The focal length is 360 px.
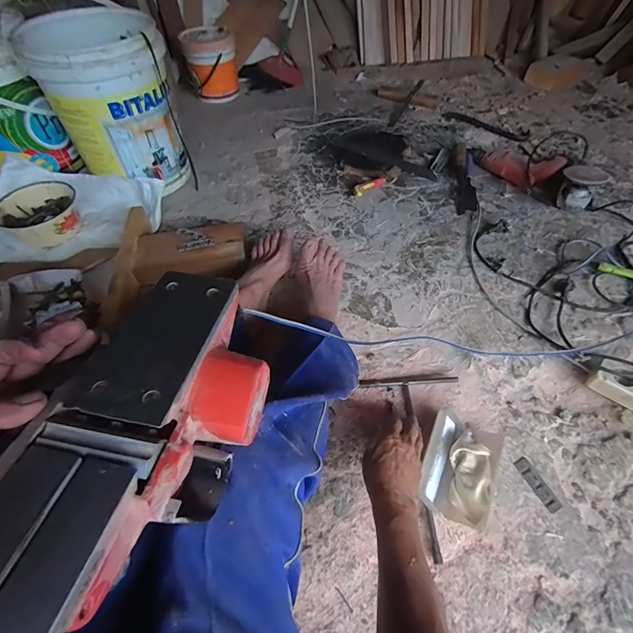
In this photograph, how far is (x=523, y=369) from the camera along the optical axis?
691mm

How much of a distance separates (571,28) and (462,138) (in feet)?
3.547

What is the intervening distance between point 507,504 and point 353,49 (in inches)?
70.86

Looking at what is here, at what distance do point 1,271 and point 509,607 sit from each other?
1.145 m

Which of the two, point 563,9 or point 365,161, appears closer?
point 365,161

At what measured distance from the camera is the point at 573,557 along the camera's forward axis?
515 mm

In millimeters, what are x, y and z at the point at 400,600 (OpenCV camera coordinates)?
(84, 284, 357)

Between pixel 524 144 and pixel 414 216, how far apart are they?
55.2 cm

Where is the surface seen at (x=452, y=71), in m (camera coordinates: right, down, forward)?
(0.589, -1.065, 1.577)

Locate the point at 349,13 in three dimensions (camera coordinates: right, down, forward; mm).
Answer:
(142, -1308, 1576)

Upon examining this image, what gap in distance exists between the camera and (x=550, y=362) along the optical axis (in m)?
0.704

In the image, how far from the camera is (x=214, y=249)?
82.3 cm

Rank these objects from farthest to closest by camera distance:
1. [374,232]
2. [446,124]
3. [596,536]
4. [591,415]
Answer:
1. [446,124]
2. [374,232]
3. [591,415]
4. [596,536]

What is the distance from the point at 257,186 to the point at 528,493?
986 millimetres

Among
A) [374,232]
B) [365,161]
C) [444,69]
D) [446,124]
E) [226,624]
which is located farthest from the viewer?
[444,69]

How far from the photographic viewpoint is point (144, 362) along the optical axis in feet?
0.929

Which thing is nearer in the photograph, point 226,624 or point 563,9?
point 226,624

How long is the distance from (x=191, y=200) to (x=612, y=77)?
1735mm

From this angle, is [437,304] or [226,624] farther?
[437,304]

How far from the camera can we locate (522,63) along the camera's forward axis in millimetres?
1538

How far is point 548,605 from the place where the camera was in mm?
484

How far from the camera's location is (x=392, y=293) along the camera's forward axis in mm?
807

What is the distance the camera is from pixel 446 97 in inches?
55.40
